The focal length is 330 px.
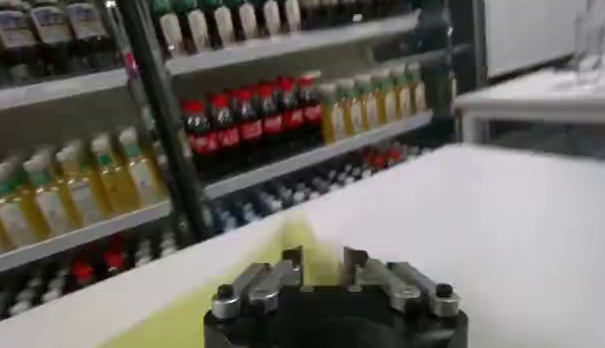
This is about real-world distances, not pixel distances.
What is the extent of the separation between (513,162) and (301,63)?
1008 millimetres

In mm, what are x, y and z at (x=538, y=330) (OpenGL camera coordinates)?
(167, -110, -230)

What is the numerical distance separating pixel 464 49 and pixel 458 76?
0.589 ft

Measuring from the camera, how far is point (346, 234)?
414 millimetres

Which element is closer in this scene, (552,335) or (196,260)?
(552,335)

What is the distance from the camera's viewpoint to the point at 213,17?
95.3 centimetres

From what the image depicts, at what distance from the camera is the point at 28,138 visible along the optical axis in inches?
39.93

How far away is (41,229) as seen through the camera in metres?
0.819

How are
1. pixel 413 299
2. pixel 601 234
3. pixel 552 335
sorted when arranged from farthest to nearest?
pixel 601 234, pixel 552 335, pixel 413 299

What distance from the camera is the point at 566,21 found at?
2.418 meters

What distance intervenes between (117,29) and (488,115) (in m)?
1.064

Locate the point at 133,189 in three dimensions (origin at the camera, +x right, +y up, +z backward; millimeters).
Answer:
(-459, -41, -899)

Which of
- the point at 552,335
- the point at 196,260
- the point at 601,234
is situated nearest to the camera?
the point at 552,335

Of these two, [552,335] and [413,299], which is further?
[552,335]

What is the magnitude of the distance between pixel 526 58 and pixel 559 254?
2.629m

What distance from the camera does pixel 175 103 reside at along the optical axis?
817 mm

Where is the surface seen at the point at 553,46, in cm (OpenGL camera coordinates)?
(186.2, 94.3, -242.2)

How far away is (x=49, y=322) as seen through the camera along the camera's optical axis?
35.9cm

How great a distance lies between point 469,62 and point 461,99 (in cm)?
134.3

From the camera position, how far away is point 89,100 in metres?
1.064

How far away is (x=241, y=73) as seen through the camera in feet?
4.100

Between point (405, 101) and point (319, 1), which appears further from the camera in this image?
point (405, 101)

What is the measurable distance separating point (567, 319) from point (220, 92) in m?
1.163
